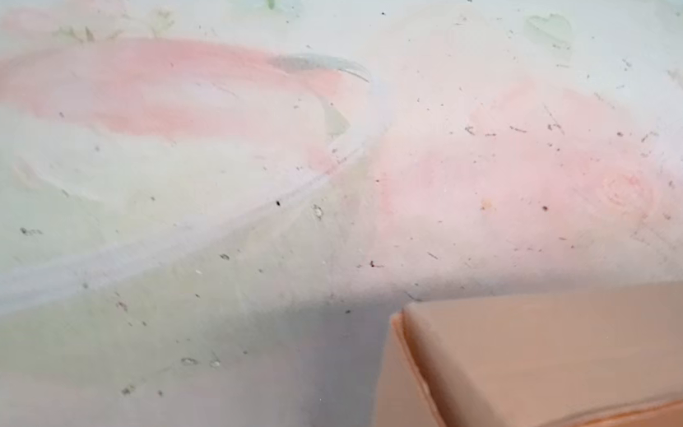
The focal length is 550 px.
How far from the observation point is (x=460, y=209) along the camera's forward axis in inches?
10.59

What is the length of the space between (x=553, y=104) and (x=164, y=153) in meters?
0.220

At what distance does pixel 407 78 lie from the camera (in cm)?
33.3

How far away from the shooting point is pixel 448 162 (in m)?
0.291

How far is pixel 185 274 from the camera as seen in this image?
0.230 m

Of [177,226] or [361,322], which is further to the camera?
[177,226]

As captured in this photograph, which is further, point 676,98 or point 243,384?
point 676,98

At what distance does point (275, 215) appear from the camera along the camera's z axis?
254mm

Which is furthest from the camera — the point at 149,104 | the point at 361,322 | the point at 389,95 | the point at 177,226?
the point at 389,95

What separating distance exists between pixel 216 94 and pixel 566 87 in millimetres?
210

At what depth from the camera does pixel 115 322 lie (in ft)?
0.699

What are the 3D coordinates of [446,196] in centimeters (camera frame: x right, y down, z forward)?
(5.3, -0.7, 27.4)

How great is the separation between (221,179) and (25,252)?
7.7 centimetres

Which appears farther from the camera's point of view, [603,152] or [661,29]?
[661,29]

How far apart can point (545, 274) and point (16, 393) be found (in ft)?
0.683

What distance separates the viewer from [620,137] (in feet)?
1.068

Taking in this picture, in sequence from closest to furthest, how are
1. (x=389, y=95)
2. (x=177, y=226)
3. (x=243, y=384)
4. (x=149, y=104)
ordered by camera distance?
(x=243, y=384), (x=177, y=226), (x=149, y=104), (x=389, y=95)

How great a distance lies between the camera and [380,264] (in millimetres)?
242

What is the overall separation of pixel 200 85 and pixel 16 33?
86 mm

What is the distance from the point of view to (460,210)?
0.269 m

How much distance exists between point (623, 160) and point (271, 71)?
20.3cm

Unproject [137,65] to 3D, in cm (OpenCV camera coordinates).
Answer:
(-9.5, -6.4, 31.0)

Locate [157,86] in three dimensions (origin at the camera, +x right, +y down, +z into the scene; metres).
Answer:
(-0.084, -0.053, 0.301)
